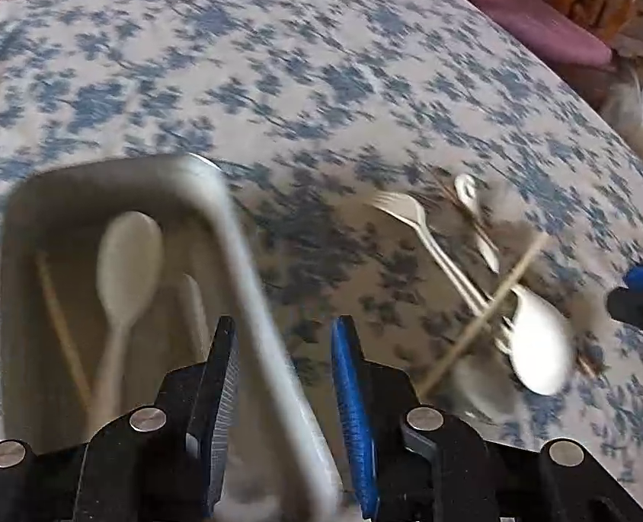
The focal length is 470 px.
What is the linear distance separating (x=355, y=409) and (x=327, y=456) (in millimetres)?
88

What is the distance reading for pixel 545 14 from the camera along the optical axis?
3.412 ft

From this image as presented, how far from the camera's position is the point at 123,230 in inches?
9.69

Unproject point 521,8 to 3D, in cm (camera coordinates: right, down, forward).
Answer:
(52.8, -62.9, 99.6)

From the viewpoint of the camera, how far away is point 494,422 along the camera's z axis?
24.9 centimetres

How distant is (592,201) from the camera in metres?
0.40

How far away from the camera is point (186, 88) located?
1.223ft

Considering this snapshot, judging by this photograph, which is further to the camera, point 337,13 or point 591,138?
point 337,13

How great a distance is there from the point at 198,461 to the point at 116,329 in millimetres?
177

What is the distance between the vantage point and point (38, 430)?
18.3 cm

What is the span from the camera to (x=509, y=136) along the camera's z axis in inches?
17.01

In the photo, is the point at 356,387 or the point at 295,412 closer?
the point at 356,387

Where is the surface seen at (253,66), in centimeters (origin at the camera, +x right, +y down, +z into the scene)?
(-6.3, -18.3, 41.2)

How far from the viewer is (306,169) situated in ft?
1.12

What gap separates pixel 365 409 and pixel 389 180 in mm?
282

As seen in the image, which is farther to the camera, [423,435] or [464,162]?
[464,162]

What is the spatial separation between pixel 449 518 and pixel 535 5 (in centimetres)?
139.1
